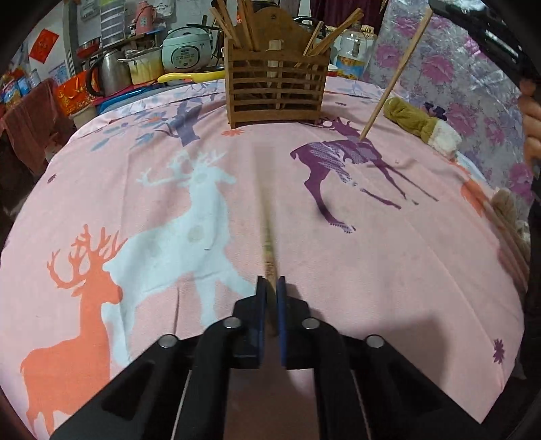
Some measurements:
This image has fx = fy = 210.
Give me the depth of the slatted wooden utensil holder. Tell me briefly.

0.247 m, roughly.

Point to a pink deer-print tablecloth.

x=406, y=271

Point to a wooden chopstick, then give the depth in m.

x=269, y=244, 0.149 m

